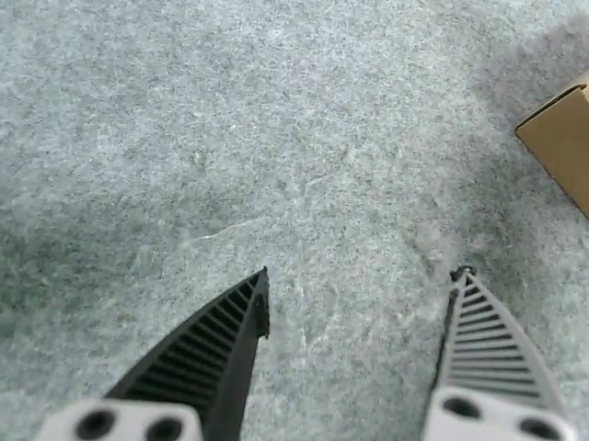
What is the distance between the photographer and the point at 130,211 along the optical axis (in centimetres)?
19.3

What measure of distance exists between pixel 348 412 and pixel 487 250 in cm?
12.1

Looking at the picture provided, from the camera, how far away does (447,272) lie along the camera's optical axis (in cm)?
22.5

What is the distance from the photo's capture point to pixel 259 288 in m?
0.124

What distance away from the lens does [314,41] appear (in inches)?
10.00

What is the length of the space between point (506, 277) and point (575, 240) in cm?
6.2

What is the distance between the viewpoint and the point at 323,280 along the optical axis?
20.6 centimetres

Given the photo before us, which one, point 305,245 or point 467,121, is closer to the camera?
point 305,245

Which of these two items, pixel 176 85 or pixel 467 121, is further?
pixel 467 121

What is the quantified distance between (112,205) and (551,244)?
24.6 centimetres

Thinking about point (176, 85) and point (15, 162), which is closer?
point (15, 162)

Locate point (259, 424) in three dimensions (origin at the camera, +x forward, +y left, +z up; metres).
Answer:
(0.177, 0.015, -0.087)

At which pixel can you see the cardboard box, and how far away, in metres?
(562,142), 0.251 metres

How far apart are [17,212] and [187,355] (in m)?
0.133

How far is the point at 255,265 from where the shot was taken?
200mm

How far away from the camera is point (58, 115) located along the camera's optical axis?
0.653ft

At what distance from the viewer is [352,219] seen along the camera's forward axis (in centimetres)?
22.1

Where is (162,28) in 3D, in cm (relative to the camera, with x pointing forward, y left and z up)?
(23.0, 7.2, 10.5)
